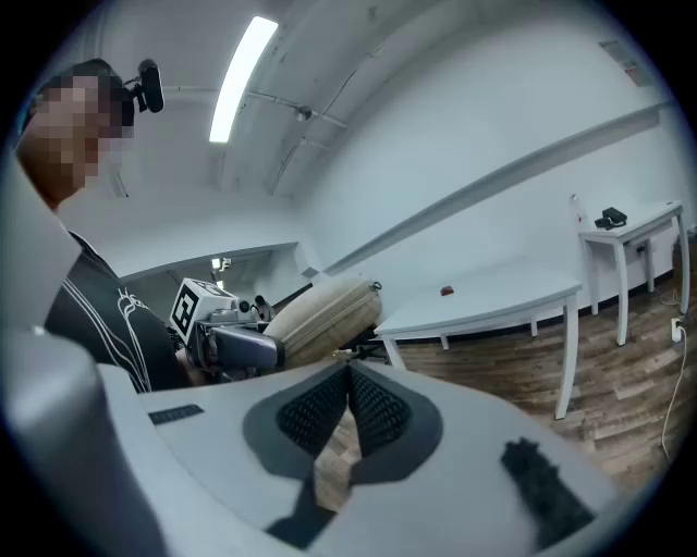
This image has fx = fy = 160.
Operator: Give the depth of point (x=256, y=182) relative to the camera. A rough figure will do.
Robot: I'd say 241cm.
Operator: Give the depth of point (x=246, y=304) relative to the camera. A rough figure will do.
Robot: I'd say 22cm.
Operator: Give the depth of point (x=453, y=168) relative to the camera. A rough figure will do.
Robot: I'd say 114cm.
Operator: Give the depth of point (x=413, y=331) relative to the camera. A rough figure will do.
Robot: I'd say 81cm.
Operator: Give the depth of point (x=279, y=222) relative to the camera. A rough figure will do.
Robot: I'd say 261cm.
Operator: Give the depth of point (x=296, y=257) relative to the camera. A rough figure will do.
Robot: I'd say 293cm.
